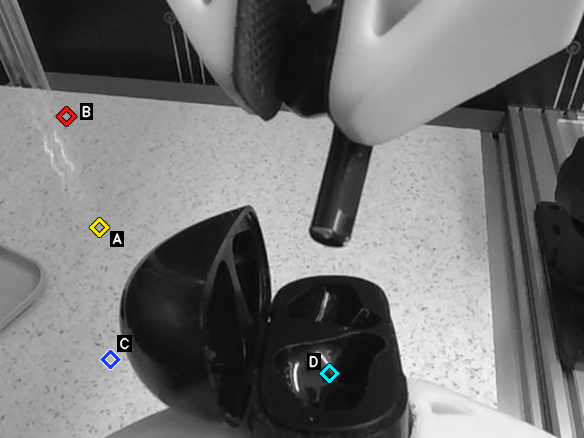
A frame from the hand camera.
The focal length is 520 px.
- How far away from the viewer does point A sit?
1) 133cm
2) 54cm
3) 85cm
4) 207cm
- 2)
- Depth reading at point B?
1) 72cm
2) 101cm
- 1)
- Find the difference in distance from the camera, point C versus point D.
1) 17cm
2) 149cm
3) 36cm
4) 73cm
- 3)
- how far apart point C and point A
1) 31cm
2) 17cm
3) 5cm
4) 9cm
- 2)
